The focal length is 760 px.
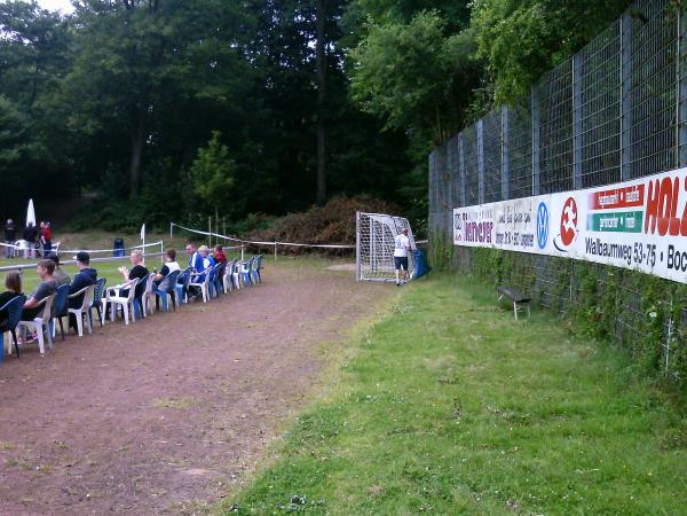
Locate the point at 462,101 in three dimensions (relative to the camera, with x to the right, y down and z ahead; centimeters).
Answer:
(362, -477, 2319)

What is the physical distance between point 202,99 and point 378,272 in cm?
2407

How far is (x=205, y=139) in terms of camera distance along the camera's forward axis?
48.2 meters

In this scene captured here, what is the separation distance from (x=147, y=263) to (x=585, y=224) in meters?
22.3

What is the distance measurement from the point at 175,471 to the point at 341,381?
2.80 meters

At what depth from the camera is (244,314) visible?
564 inches

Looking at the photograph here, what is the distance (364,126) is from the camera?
4622 cm

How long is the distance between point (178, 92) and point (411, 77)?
86.1 feet

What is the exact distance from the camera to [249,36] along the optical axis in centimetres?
4812

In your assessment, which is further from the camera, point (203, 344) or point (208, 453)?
point (203, 344)

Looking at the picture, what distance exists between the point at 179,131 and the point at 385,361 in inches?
1656

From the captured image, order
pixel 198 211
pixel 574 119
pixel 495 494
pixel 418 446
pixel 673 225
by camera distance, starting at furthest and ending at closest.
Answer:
1. pixel 198 211
2. pixel 574 119
3. pixel 673 225
4. pixel 418 446
5. pixel 495 494

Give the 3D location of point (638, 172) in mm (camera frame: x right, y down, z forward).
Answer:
(3143, -909, 8094)

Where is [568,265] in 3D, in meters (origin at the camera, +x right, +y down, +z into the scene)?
(3.22, 0.11, 10.88)

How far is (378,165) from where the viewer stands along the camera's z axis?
45562 millimetres

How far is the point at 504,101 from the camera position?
14.6 m

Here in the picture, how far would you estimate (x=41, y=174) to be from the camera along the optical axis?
51.0 m

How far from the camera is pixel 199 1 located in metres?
43.1

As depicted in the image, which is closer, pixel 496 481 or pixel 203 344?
pixel 496 481

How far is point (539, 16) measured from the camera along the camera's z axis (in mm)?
11008

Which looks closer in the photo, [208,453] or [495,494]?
[495,494]

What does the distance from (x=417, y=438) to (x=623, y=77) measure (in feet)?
17.2

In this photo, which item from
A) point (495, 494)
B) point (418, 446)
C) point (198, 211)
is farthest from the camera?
point (198, 211)
